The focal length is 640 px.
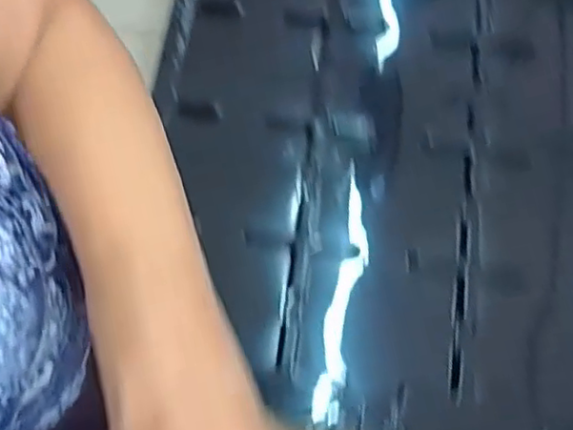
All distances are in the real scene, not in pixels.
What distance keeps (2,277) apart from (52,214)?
0.201 m

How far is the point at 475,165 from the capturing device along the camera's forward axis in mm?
430

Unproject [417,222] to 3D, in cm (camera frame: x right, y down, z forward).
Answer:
(8.5, 0.4, 42.6)

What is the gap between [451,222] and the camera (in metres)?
0.423

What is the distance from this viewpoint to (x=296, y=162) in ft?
1.401

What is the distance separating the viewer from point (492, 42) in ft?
1.480

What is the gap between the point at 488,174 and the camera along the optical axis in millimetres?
430

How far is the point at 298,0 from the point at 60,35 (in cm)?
20.8

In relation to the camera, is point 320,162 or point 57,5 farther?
point 320,162

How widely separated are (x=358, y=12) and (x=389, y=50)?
0.035 metres

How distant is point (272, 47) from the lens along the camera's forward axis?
446 millimetres

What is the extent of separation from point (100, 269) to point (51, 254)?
0.648 ft

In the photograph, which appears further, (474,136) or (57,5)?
(474,136)

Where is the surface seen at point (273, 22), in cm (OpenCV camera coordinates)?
(-1.0, -13.8, 45.1)

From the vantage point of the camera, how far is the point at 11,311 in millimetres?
270

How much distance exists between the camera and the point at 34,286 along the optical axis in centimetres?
28.9

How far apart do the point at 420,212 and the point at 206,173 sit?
14.4 cm

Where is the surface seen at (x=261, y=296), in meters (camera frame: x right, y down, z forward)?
(-0.016, 0.050, 0.408)

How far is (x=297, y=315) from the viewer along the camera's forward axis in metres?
0.400

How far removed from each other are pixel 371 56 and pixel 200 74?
4.68 inches
